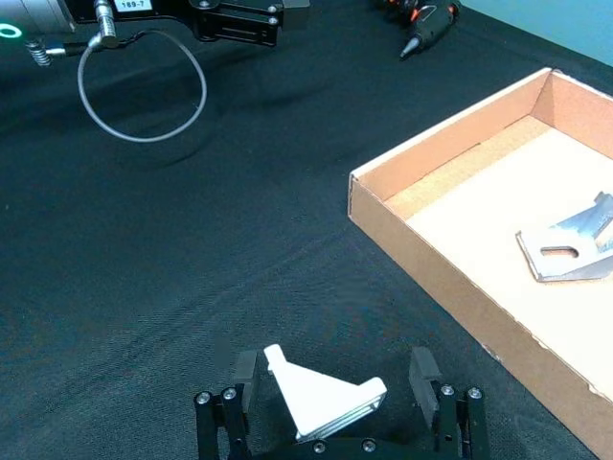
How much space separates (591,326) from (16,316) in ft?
1.068

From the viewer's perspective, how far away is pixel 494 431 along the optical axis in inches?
6.90

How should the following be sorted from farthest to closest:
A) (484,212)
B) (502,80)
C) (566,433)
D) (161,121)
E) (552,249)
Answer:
1. (502,80)
2. (161,121)
3. (484,212)
4. (552,249)
5. (566,433)

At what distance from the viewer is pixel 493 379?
0.622ft

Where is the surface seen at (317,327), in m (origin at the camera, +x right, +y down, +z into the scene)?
(0.007, 0.054, 0.210)

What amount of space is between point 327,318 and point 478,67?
311 mm

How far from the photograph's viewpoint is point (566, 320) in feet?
0.676

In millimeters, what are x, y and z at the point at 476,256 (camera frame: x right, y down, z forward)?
(106, 16, 233)

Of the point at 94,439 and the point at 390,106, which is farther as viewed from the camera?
the point at 390,106

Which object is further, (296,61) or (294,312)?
(296,61)

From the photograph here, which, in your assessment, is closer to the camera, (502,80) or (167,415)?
(167,415)

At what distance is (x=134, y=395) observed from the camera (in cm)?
19.1

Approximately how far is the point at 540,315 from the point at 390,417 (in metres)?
0.103

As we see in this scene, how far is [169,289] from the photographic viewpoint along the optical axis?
0.227m

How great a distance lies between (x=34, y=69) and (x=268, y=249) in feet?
1.123

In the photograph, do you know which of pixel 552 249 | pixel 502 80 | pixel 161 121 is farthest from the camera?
pixel 502 80

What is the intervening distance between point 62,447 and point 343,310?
0.502 ft

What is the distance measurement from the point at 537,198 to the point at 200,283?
0.234m

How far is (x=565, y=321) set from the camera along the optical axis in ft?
0.675

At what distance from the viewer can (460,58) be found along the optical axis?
38.3 cm

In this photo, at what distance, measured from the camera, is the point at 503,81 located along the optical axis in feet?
1.170

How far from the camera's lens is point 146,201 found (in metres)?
0.272

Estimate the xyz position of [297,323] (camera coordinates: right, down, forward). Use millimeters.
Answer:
(-5, 52, 212)
